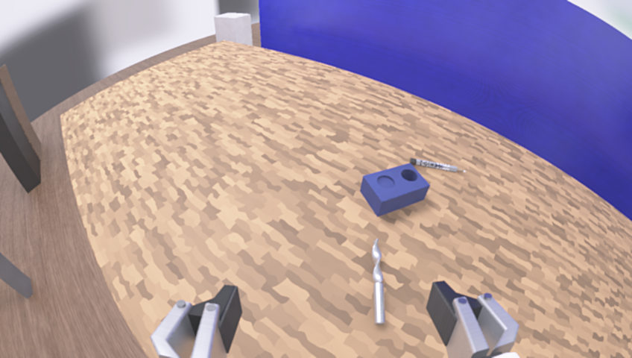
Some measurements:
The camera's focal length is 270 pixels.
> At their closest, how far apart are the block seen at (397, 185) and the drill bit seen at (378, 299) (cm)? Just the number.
3.8
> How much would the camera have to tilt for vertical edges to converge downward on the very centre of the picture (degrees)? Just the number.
46
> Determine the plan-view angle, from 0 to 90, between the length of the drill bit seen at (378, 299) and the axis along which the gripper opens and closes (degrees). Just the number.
86
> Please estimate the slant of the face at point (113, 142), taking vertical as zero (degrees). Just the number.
90
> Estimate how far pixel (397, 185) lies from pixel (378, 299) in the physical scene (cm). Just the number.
14.0
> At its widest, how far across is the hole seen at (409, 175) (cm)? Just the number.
2.3
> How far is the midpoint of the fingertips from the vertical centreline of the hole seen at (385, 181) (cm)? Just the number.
19.5
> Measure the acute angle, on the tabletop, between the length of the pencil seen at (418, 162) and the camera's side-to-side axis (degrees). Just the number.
12
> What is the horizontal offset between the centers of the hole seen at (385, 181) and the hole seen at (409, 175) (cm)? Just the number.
3.6
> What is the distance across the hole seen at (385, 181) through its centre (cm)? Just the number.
2.3
